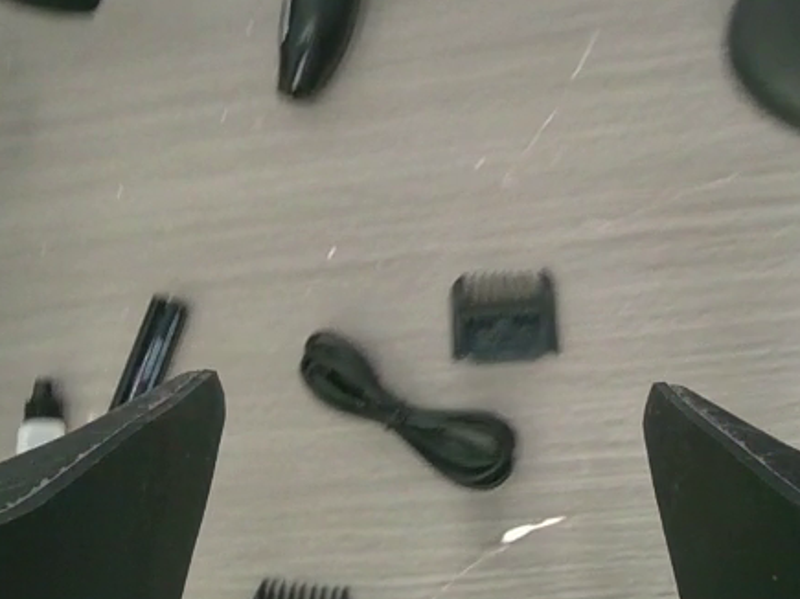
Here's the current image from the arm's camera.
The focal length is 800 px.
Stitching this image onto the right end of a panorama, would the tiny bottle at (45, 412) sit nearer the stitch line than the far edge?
yes
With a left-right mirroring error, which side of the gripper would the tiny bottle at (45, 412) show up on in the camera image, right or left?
right
